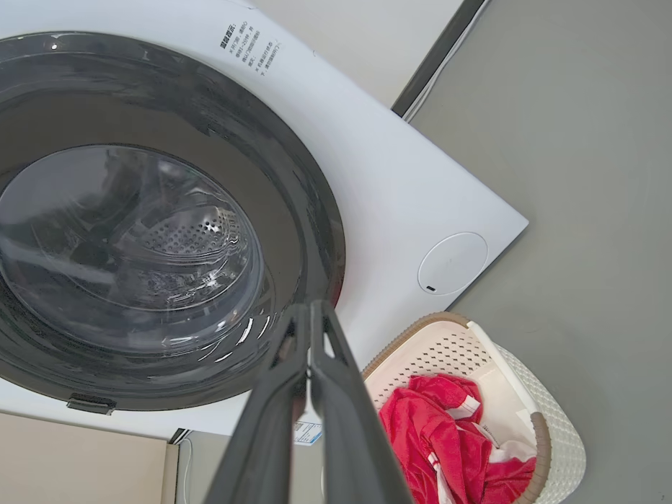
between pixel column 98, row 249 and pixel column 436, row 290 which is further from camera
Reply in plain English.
Pixel column 436, row 290 sits farther back.
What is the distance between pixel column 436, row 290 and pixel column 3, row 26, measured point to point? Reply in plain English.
61.3 cm
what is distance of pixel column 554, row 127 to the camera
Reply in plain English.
Roughly 61.6 cm from the viewpoint.
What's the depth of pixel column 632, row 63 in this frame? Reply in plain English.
54.9 cm or so.
